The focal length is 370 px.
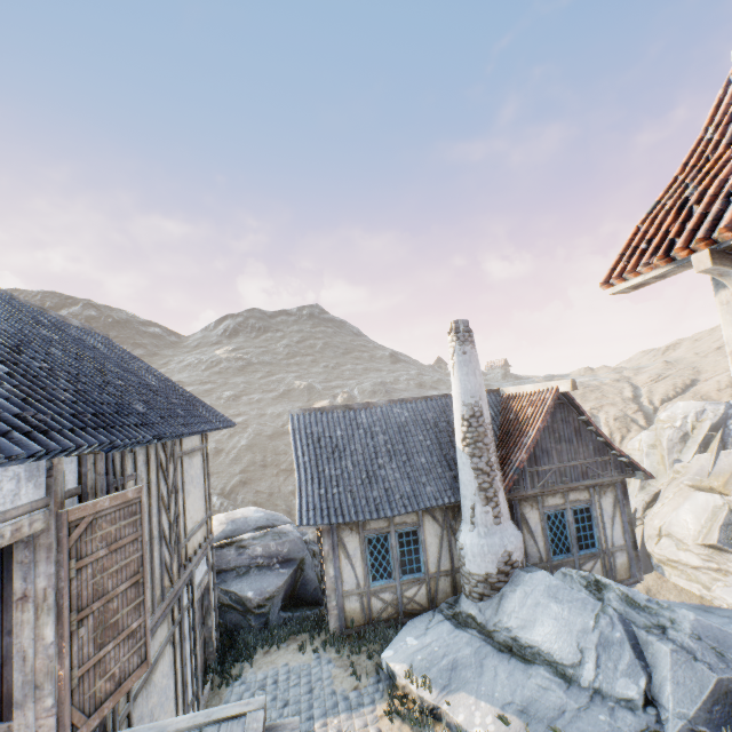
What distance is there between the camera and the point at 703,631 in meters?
6.48

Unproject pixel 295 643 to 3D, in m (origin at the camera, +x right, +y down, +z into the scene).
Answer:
(-1.85, 7.31, 9.65)

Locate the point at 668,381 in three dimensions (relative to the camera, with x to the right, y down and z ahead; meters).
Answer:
(41.46, 2.12, 50.16)

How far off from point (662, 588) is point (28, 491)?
34.6 metres

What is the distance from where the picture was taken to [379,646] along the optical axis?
360 inches

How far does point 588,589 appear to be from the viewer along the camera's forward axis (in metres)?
8.48

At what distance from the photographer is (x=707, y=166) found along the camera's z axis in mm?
3713

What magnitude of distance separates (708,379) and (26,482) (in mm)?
64043

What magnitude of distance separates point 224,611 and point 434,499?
266 inches

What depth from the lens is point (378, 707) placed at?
24.0 feet

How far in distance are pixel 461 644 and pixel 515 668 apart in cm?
122

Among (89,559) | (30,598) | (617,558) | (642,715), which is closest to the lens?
(30,598)

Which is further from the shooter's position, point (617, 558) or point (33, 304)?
point (617, 558)

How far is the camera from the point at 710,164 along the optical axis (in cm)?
370

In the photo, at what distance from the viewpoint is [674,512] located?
27.8 m

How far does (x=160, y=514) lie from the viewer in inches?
248

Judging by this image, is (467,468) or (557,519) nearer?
(467,468)

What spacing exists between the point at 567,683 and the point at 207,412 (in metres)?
9.55

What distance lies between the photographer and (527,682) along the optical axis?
276 inches

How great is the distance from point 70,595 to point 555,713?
768 cm

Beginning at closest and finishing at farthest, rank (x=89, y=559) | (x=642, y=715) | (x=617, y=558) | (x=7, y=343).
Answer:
(x=89, y=559) < (x=7, y=343) < (x=642, y=715) < (x=617, y=558)

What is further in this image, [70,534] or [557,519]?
[557,519]

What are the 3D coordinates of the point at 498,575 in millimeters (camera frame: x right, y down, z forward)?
(3285, 5219, 9102)
